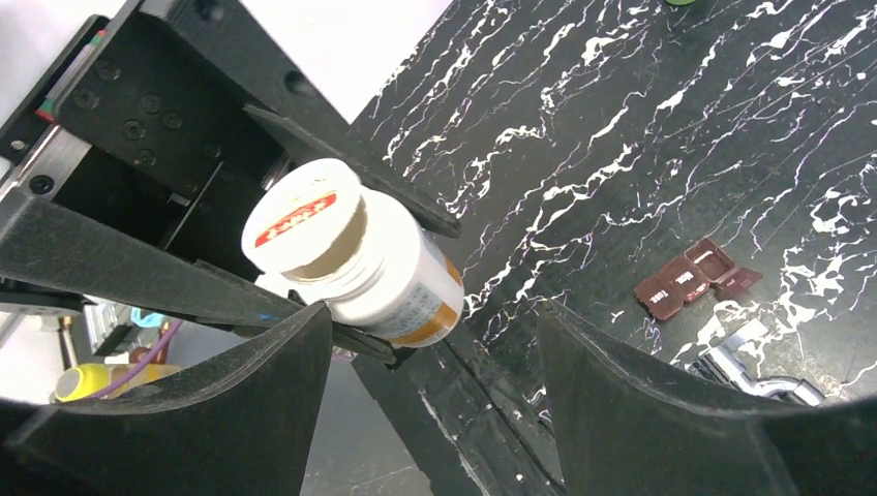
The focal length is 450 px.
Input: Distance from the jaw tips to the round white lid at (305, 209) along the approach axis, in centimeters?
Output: 1.3 centimeters
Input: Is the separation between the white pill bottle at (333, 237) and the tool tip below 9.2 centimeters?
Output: Yes
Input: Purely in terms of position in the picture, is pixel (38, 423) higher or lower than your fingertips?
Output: Lower
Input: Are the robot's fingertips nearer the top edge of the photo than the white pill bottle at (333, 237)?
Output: No
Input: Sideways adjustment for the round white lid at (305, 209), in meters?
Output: Left: 0.037 meters
